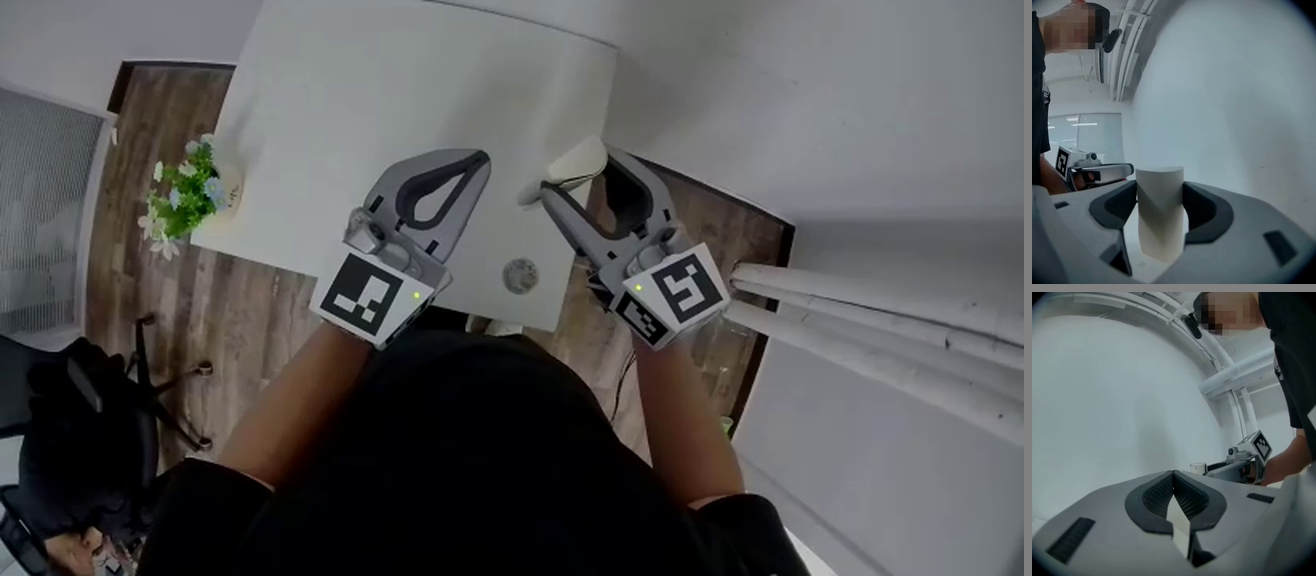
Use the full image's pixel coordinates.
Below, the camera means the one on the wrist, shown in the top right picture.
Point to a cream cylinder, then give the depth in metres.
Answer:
(1159, 213), 0.071 metres

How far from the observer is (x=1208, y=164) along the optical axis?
0.456 m

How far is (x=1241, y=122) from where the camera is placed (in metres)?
0.307

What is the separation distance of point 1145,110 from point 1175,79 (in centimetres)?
73.7

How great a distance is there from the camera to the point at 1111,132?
163.7 cm

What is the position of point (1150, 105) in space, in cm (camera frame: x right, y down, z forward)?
(-30.1, -47.8, 101.5)

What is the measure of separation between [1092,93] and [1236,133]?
9.238 feet

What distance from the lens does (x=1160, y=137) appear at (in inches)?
33.74

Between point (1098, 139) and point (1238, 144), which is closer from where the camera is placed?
point (1238, 144)

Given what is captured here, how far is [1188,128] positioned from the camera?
55.3 cm

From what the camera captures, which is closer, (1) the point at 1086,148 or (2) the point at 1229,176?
(2) the point at 1229,176

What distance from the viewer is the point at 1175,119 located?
0.646 meters

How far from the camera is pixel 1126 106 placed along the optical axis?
190.7cm

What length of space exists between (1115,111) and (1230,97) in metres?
2.273

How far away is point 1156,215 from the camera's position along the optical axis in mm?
71

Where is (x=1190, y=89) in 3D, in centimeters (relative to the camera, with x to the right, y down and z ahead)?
(11.2, -33.7, 49.2)

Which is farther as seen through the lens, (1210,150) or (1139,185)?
(1210,150)

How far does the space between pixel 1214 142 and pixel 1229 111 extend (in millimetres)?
168
